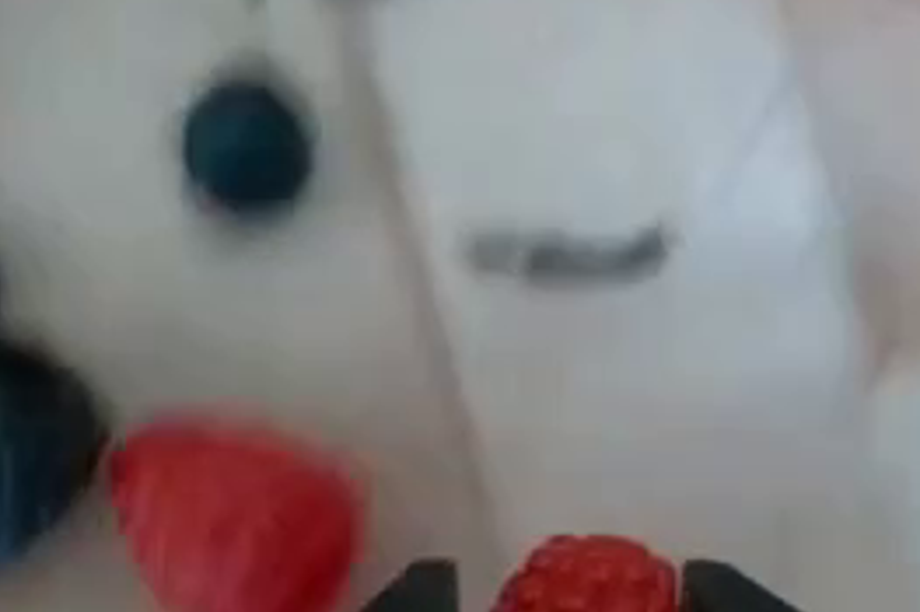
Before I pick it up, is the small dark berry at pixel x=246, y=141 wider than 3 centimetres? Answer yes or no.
No
